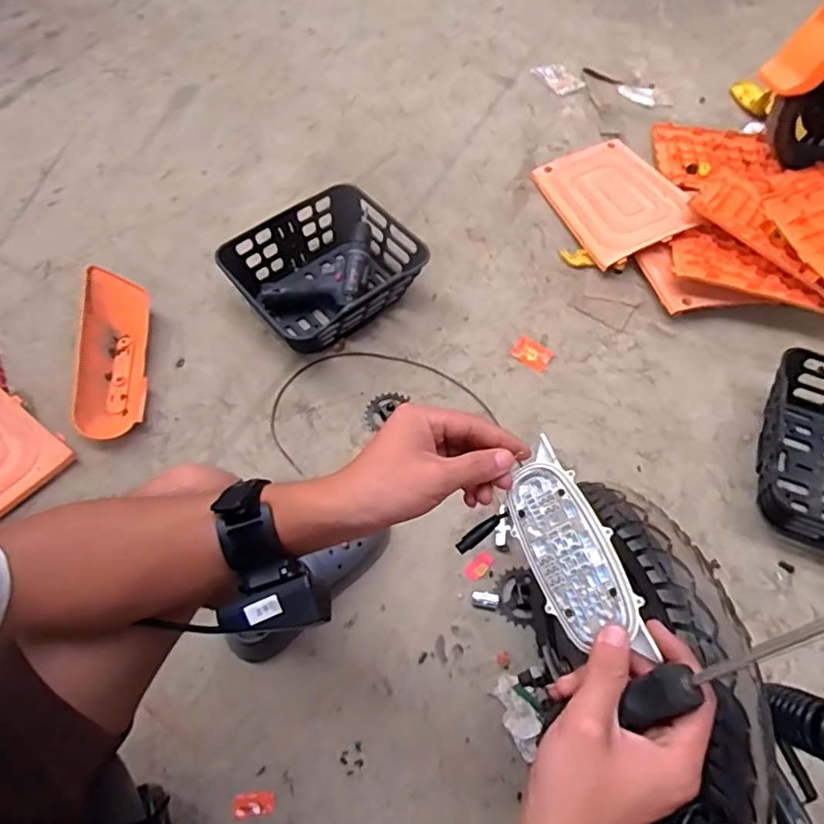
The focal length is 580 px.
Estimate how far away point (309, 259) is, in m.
1.040
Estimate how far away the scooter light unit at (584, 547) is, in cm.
37.8
